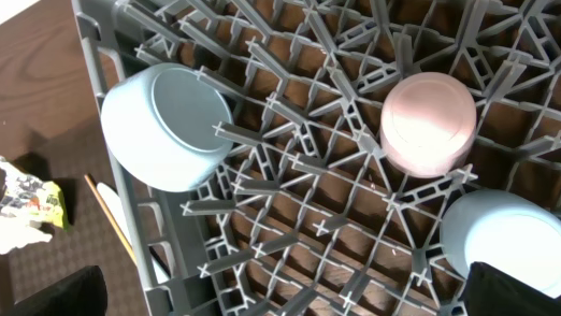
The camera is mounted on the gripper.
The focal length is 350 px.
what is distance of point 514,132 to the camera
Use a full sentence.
Point 514,132 lies at roughly 11.4 inches from the camera.

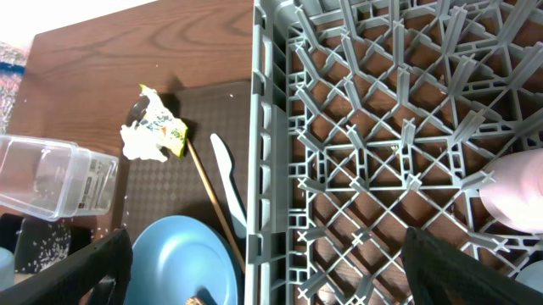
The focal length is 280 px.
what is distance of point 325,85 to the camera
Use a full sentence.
Point 325,85 lies at roughly 15.3 inches from the camera.

